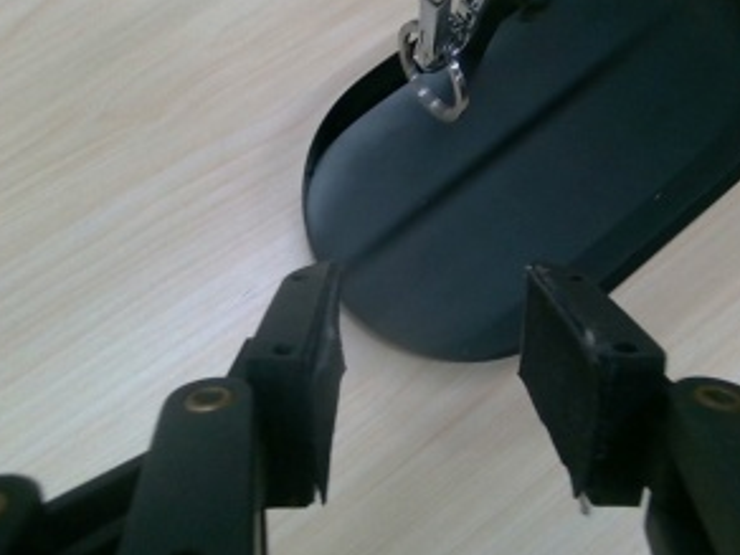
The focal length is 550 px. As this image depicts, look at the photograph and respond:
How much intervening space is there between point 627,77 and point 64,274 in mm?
316

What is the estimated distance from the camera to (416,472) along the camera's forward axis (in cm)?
26.2

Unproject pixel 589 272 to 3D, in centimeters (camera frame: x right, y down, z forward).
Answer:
(11.4, -0.3, 28.5)

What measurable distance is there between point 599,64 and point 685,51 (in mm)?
54

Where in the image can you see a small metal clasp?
[442,31]

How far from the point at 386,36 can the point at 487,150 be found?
85 millimetres

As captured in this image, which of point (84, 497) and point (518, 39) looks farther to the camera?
point (518, 39)

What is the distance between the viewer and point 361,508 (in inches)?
10.13

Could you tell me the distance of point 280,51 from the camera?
0.296m

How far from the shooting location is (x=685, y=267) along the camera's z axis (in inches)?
11.38

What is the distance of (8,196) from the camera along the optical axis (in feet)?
0.896

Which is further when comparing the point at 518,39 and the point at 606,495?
the point at 518,39

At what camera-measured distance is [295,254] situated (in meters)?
0.277

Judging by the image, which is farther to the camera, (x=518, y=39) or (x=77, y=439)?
(x=518, y=39)

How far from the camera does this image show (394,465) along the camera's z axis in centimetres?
26.1

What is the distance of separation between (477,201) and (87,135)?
0.203 meters

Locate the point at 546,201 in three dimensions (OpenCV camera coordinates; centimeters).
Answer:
(9.4, -4.0, 29.0)

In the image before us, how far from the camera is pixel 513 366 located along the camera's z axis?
0.273m
